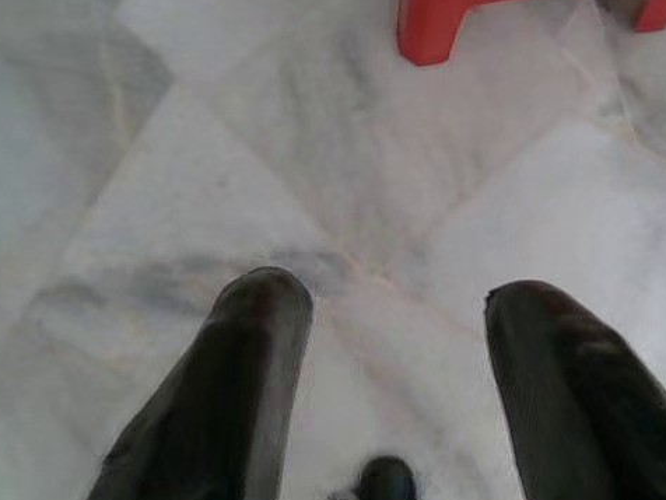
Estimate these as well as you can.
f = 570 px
Query: From the camera, how far is the spot at [628, 278]? Tell me briefly.
Result: Roughly 63.5 centimetres from the viewpoint.
Query: For this image, determine the depth of the spot at [318, 486]. Tell me briefly.
Result: Roughly 62.8 centimetres.
Query: Range to the spot at [605, 108]? Tell me briefly.
Result: About 67.1 centimetres from the camera.
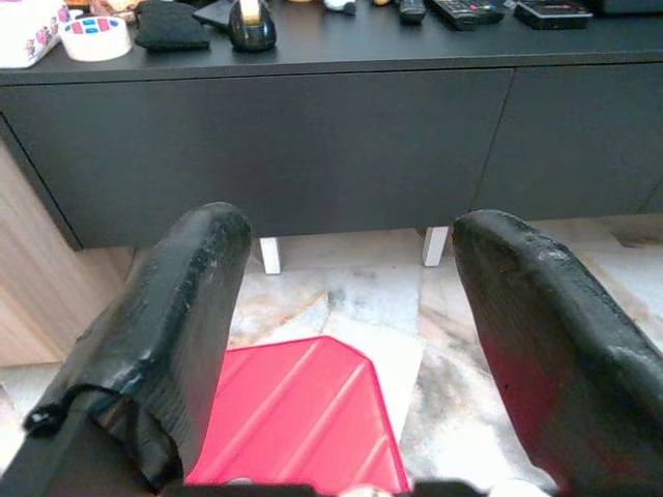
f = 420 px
Query: From the camera, how far is the spot at [52, 70]? Tell me briefly.
Result: Roughly 57.1 centimetres from the viewpoint.
Query: For this image, determine the depth of the spot at [82, 93]. Tell me briefly.
Result: Roughly 58.9 centimetres.
Query: Range to the spot at [232, 393]? Tell me briefly.
Result: About 38.0 centimetres from the camera.
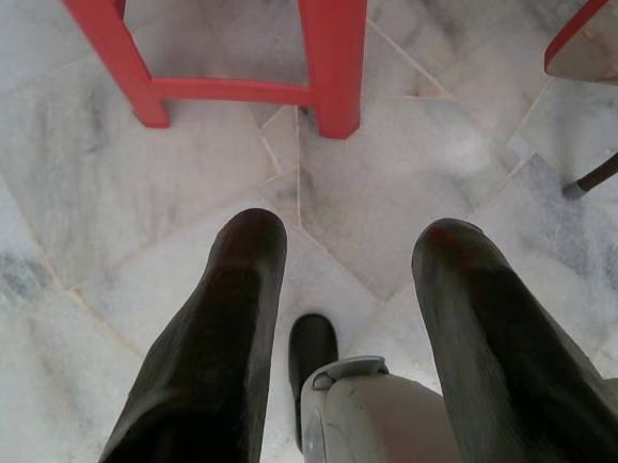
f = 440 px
Query: From the camera, how far is the spot at [377, 77]? Tell me briefly.
Result: Roughly 67.5 centimetres from the viewpoint.
Query: For this image, determine the depth of the spot at [91, 430]. Tell me briefly.
Result: Roughly 62.8 centimetres.
Query: Range to the spot at [539, 161]? Tell me briefly.
Result: About 66.6 centimetres from the camera.
